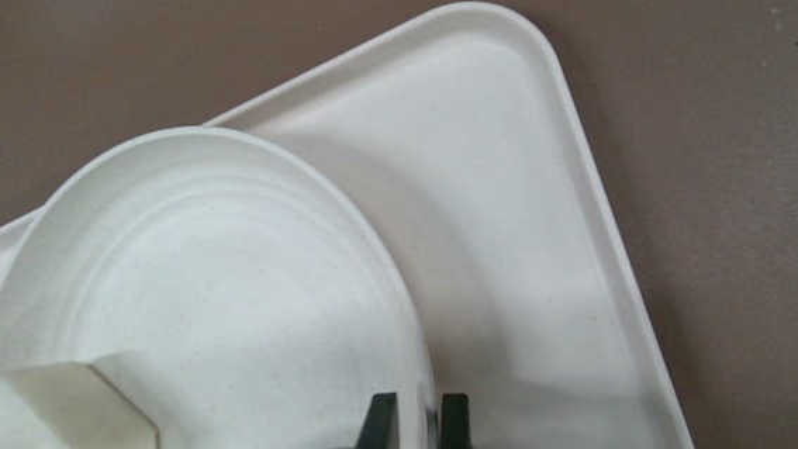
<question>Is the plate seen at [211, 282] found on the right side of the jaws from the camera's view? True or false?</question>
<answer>False</answer>
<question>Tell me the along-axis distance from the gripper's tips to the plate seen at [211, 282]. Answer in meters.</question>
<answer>0.043</answer>
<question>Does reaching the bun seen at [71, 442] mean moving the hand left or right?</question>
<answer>left</answer>
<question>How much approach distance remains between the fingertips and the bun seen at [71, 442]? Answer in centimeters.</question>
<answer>1.5</answer>
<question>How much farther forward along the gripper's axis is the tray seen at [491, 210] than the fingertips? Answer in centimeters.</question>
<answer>2.0</answer>
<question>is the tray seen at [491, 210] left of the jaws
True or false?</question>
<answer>False</answer>
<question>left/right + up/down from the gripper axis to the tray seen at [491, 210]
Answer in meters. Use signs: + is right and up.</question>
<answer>[0.023, 0.063]</answer>
